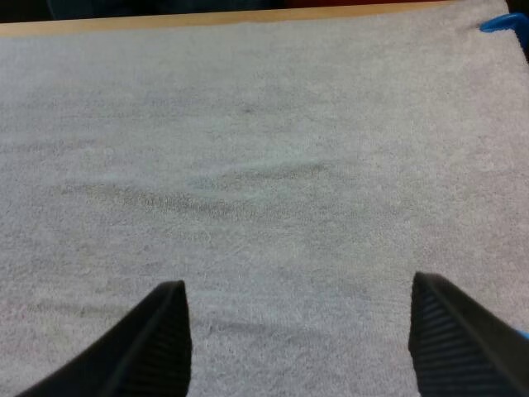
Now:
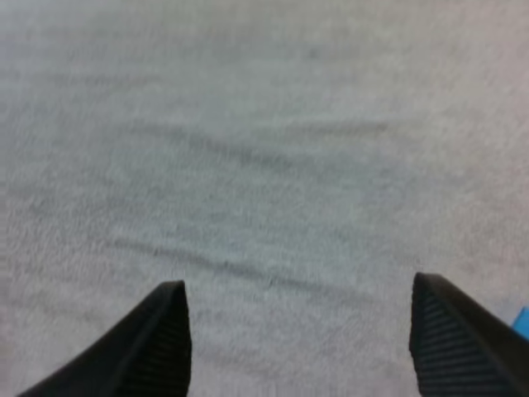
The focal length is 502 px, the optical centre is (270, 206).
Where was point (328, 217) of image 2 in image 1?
[269, 257]
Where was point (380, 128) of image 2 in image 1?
[316, 169]
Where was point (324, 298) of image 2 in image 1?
[269, 339]
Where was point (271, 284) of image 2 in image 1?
[211, 331]
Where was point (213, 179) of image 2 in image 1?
[148, 230]
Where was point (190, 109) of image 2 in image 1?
[125, 167]
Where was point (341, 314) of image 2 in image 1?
[288, 354]
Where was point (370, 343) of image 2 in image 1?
[321, 382]
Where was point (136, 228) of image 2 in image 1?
[63, 287]
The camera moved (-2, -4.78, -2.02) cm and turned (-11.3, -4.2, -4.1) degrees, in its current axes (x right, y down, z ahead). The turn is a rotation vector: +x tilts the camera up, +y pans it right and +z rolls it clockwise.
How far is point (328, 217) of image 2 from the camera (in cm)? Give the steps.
Same point in image 1: (269, 257)
Lens distortion: small
With the camera's turn undone = (269, 257) rotated by (11.3, 4.2, 4.1) degrees = (306, 159)
Parallax in y = 159 - 217 = -58 px
Pixels from centre = 159 - 206 = -47 px
Depth = (focal length × move down - pixels from centre × move ahead) / parallax = (502 × (-4.78) - (-47) × (-2.02)) / (-58) = (-2399.56 - 94.94) / (-58) = -2494.5 / (-58) = 43.0 cm
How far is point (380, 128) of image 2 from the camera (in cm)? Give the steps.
Same point in image 1: (316, 169)
Lens distortion: small
With the camera's turn undone = (316, 169) rotated by (11.3, 4.2, 4.1) degrees = (362, 71)
Parallax in y = 71 - 128 = -57 px
Pixels from centre = 71 - 206 = -135 px
Depth = (focal length × move down - pixels from centre × move ahead) / parallax = (502 × (-4.78) - (-135) × (-2.02)) / (-57) = (-2399.56 - 272.7) / (-57) = -2672.26 / (-57) = 46.9 cm
